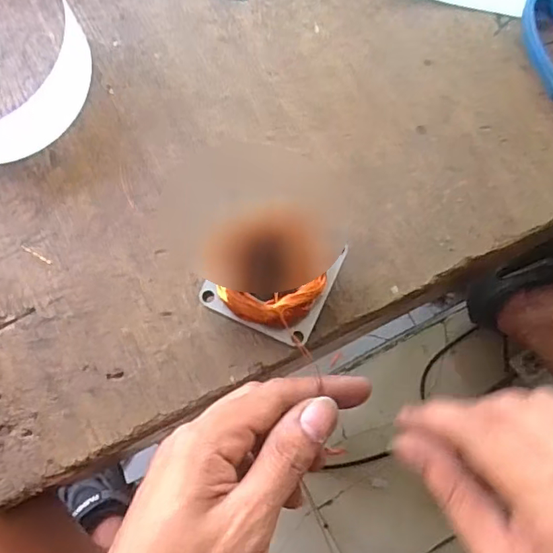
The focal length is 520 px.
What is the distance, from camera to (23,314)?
292 millimetres

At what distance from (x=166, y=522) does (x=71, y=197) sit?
0.644 ft

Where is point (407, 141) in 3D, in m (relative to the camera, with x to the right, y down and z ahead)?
(0.076, -0.077, 0.313)

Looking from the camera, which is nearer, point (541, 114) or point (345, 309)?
point (345, 309)

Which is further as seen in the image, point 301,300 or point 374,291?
point 374,291

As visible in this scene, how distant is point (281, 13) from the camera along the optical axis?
337 mm

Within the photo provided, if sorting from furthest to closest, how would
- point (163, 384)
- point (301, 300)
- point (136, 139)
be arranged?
point (136, 139) → point (163, 384) → point (301, 300)

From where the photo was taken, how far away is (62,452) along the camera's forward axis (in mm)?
273

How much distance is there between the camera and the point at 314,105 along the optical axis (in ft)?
1.054

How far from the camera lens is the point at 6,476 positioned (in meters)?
0.272

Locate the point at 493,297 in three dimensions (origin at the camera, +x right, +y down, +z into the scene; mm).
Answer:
(298, 30, 725)

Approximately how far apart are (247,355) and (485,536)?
0.468 feet

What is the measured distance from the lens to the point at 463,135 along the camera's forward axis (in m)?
0.315

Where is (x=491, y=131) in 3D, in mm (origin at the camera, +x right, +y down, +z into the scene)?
(125, -84, 316)

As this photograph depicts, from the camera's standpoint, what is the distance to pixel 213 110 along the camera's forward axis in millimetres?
322

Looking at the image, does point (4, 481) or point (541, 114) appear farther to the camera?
point (541, 114)

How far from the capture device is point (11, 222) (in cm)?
30.4

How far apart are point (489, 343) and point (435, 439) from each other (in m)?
0.602

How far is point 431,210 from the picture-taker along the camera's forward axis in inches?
11.99

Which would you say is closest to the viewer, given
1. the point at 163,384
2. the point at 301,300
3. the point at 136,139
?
the point at 301,300

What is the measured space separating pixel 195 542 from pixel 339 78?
26.5 centimetres

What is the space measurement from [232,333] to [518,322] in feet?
1.708
